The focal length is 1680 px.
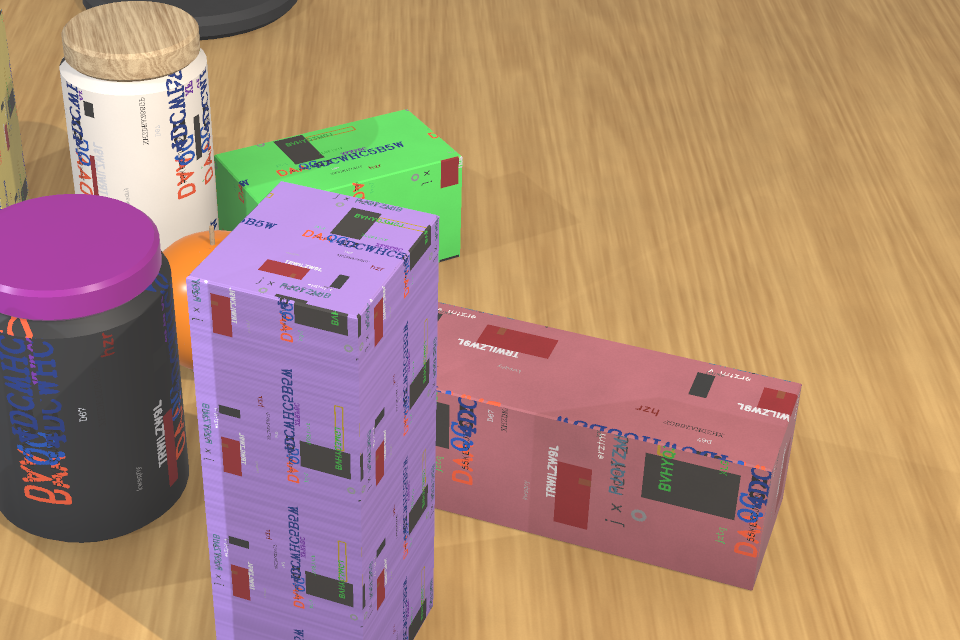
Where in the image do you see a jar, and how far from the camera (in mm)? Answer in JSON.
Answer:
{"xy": [141, 113], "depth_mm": 838}

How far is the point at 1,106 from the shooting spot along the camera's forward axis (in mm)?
915

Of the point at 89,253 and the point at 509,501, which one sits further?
the point at 509,501

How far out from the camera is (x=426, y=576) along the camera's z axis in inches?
27.94

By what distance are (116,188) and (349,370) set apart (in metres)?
0.331

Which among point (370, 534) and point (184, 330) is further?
point (184, 330)

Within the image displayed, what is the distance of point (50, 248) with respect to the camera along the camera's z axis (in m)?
0.707

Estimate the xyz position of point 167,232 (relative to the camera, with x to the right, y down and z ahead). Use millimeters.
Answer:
(-164, -46, 880)

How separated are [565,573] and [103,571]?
0.205 metres

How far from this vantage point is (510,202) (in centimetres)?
102.0

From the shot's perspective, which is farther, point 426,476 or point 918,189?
point 918,189

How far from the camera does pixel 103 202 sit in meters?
0.740

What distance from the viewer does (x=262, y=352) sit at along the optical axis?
58.5 cm

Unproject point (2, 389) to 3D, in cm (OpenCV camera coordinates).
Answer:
(-20.2, 2.9, 70.9)

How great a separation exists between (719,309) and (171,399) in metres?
0.329

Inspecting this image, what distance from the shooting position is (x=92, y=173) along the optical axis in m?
0.863

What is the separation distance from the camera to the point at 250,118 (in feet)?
3.612

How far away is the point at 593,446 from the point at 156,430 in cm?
19.2
